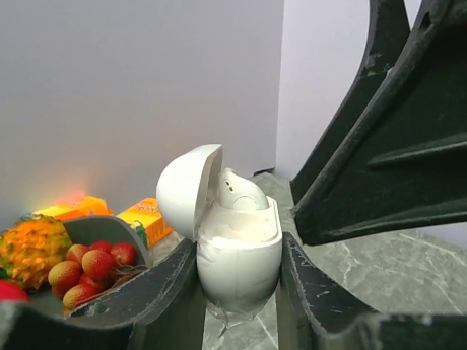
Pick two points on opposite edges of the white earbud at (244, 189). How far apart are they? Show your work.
Actual size ~ 1.4 cm
Edges: (219, 189), (260, 189)
Size in pixels = 260 - 219 = 41 px
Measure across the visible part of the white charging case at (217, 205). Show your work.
Actual size ~ 4.7 cm
Edges: (189, 152), (267, 299)
Size in pixels = sqrt((267 - 189)**2 + (299 - 152)**2) = 166 px
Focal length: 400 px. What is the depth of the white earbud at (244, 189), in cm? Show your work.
Distance = focal length * actual size / size in pixels = 400 * 1.4 / 41 = 13.7 cm
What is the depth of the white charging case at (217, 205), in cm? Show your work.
Distance = focal length * actual size / size in pixels = 400 * 4.7 / 166 = 11.3 cm
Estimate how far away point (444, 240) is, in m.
0.753
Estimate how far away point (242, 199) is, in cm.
13.3
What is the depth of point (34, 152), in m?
0.655
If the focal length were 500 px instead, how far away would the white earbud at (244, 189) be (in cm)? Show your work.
Distance = focal length * actual size / size in pixels = 500 * 1.4 / 41 = 17.1 cm
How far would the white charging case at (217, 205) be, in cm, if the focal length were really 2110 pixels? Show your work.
Distance = focal length * actual size / size in pixels = 2110 * 4.7 / 166 = 59.7 cm
